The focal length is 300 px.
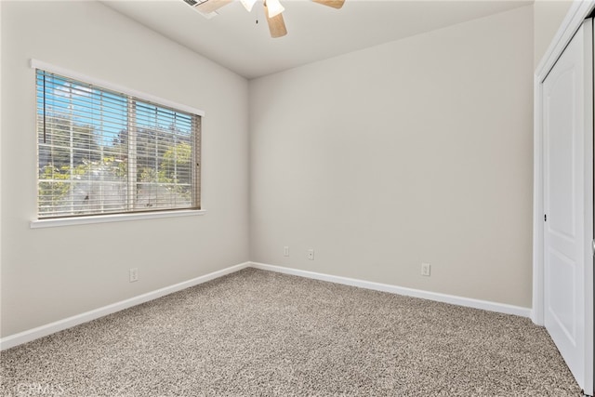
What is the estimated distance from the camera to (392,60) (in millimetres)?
3094

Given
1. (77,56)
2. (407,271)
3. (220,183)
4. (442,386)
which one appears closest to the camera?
(442,386)

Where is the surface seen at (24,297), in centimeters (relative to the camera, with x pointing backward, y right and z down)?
(-210, -189, 69)

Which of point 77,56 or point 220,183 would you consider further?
point 220,183

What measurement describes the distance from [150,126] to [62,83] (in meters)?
0.78

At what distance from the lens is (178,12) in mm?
2613

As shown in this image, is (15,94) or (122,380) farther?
(15,94)

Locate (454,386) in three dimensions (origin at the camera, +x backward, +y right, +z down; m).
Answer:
(-1.64, 0.85, 1.02)

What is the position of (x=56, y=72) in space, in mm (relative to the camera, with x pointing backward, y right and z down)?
(-2232, -1783, -935)

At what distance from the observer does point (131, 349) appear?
201 centimetres

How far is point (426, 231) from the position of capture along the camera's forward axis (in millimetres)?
2967

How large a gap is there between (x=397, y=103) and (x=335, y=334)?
7.43 ft

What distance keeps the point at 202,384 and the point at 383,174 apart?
2438 millimetres

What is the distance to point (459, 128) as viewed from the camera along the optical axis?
2.77 m

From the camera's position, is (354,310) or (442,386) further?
(354,310)

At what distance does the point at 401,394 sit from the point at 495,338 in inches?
41.4

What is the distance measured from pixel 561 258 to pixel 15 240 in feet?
11.9

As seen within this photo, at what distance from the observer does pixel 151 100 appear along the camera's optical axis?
2926 mm

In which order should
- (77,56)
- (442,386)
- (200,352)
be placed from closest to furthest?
1. (442,386)
2. (200,352)
3. (77,56)

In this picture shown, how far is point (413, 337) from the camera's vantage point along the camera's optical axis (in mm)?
2193

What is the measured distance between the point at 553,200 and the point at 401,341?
144cm

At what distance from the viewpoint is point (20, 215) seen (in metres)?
2.07

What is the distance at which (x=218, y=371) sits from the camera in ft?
5.82
